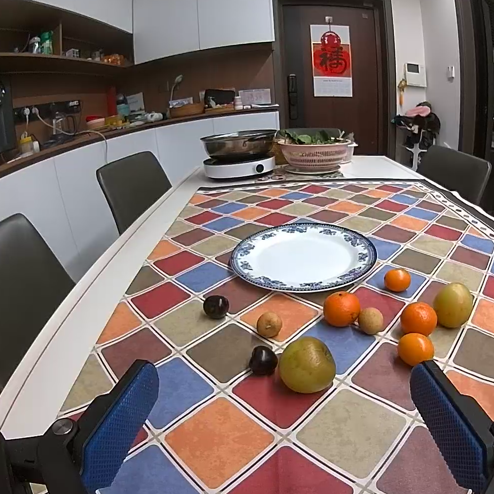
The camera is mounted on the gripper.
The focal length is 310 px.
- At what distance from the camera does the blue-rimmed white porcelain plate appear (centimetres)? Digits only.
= 49.3
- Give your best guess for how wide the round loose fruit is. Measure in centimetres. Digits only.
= 4.7
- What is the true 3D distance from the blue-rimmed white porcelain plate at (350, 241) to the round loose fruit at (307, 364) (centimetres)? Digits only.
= 30.1
